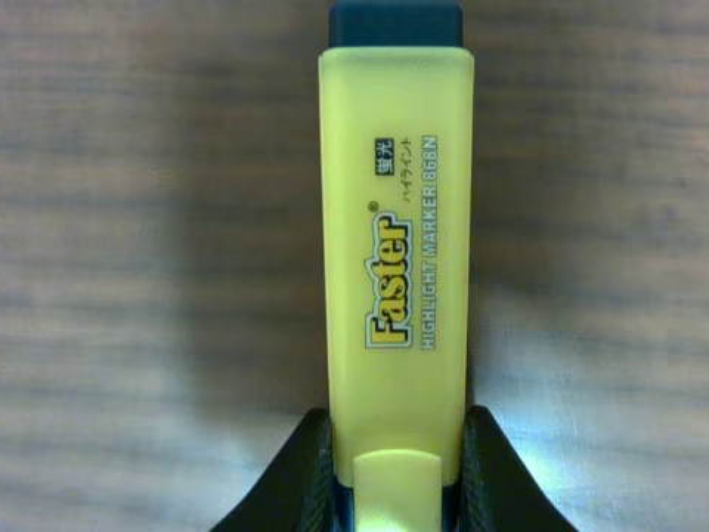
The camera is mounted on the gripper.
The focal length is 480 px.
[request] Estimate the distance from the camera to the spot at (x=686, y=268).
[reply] 92 mm.
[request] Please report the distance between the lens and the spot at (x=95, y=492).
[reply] 111 mm.
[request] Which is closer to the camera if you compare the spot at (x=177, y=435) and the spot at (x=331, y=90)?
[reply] The spot at (x=331, y=90).
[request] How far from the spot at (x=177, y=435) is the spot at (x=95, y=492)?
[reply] 25 mm.
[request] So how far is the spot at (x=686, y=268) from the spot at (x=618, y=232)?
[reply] 16 mm.
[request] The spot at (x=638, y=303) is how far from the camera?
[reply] 94 mm.
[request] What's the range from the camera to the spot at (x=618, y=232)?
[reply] 91 mm.
